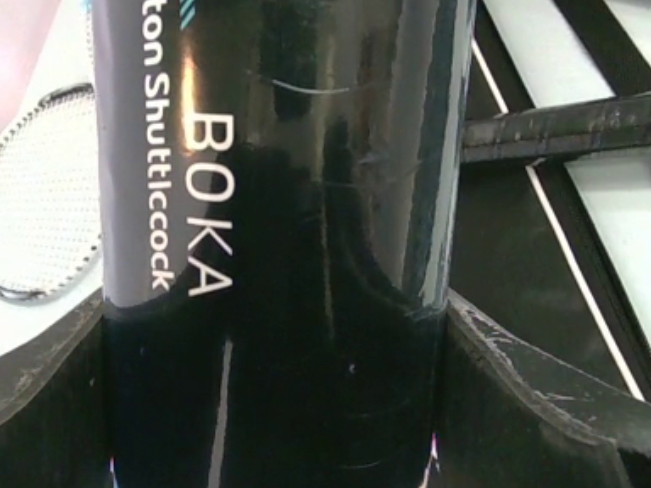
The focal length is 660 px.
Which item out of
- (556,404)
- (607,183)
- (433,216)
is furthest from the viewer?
(607,183)

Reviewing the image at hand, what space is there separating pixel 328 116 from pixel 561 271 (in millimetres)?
232

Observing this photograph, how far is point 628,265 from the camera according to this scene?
292 mm

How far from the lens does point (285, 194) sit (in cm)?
9.4

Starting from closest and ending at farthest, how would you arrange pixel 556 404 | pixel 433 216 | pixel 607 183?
pixel 556 404
pixel 433 216
pixel 607 183

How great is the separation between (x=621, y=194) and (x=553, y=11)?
109 millimetres

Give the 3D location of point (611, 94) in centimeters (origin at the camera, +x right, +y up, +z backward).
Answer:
(13.5, 7.1, -31.8)

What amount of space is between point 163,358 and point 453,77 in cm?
6.3

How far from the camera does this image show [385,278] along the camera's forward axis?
0.102m

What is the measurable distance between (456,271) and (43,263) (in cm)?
36.2

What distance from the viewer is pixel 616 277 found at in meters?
0.292

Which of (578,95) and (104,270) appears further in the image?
(578,95)

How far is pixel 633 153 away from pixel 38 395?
265 millimetres

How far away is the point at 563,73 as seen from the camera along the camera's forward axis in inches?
13.12

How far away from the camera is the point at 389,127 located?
0.313 feet

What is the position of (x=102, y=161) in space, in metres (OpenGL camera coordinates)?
(-0.037, 0.014, -0.108)

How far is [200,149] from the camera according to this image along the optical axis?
9.3cm

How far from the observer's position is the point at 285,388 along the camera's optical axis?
0.101 metres

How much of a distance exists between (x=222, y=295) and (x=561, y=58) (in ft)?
0.957

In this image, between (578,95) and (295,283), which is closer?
(295,283)

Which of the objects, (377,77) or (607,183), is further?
(607,183)

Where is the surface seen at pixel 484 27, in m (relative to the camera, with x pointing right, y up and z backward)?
(0.086, 0.117, -0.360)

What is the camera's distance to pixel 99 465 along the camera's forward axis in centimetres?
11.3
